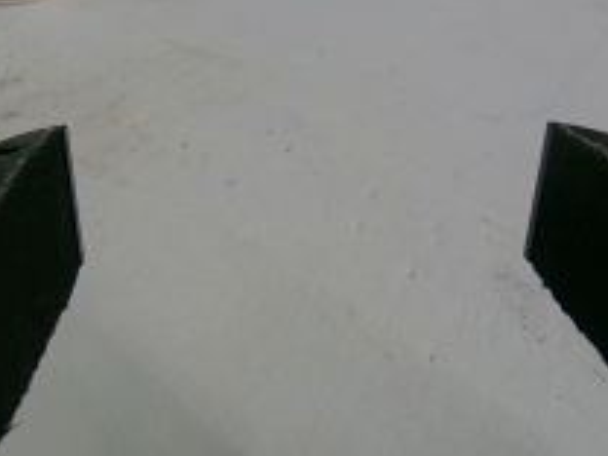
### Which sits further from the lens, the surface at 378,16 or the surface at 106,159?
the surface at 378,16

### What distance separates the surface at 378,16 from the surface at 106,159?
roughly 19 cm

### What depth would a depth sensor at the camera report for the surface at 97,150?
roughly 26 cm

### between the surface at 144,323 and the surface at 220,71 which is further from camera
the surface at 220,71

